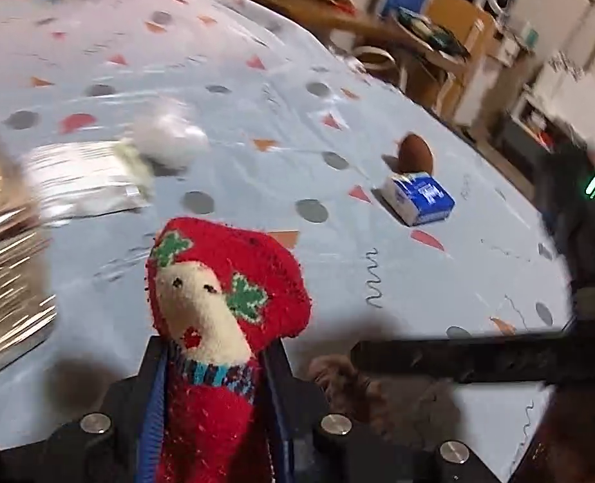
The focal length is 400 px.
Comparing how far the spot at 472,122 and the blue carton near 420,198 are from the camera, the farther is the spot at 472,122.
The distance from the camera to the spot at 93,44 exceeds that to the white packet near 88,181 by 177 millimeters.
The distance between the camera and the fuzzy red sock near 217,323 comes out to 93 millimeters.
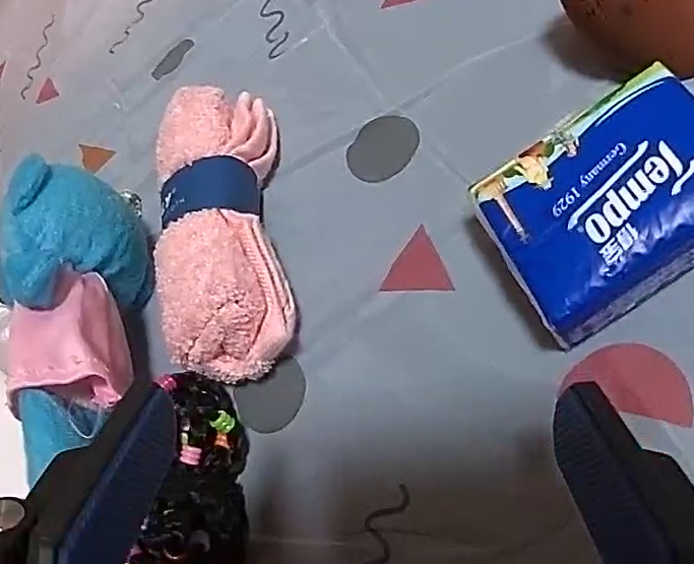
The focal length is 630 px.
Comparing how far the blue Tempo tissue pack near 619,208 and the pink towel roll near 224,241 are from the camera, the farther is the pink towel roll.
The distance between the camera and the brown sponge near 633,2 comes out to 163 millimeters.
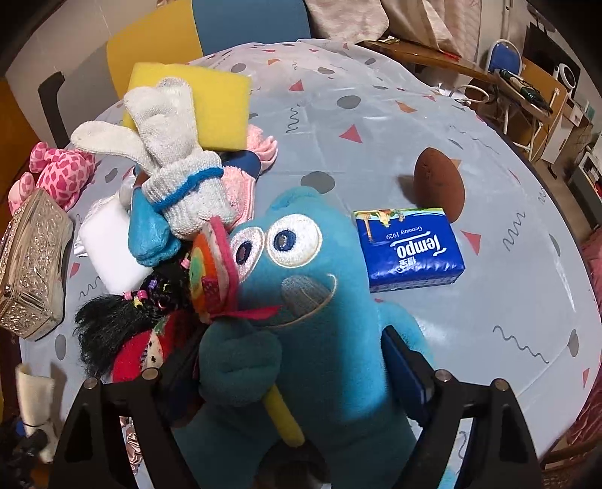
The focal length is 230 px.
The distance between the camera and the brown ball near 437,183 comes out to 146 millimeters.
